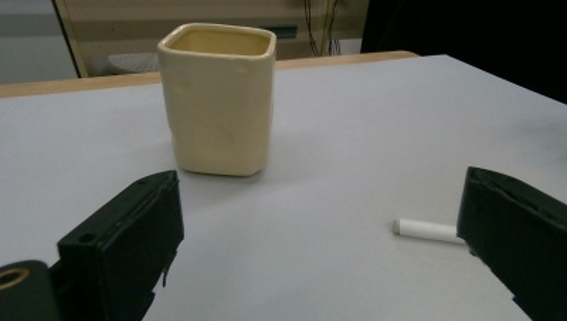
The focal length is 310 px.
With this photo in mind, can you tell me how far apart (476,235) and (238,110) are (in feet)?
0.587

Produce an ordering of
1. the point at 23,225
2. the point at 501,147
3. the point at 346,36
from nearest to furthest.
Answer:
the point at 23,225, the point at 501,147, the point at 346,36

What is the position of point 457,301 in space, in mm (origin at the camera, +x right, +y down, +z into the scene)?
(113, 92, 196)

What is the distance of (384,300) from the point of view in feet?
0.636

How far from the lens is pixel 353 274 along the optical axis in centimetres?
20.7

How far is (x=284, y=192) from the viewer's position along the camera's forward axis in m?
0.269

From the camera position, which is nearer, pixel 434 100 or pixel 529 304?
pixel 529 304

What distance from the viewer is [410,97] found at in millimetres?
455

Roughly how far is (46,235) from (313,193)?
0.201 m

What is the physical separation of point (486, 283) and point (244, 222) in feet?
0.584

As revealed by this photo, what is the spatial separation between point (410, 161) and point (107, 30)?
1.337 m

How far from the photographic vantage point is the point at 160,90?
41.1 cm

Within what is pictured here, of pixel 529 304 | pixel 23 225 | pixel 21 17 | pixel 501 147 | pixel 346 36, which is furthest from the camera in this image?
pixel 346 36

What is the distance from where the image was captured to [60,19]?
1131mm

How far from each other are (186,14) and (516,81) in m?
1.387

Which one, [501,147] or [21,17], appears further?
[21,17]

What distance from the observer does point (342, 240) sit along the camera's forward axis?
0.756ft

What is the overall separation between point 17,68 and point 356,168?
139.3 cm

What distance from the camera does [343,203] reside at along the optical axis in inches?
10.33

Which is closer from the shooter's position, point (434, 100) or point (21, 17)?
point (434, 100)

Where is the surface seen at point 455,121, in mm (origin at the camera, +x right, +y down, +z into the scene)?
(230, -52, 405)

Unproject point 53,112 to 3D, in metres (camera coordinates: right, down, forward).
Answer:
(-0.256, -0.053, 0.344)

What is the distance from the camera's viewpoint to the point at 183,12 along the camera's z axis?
1.319 m
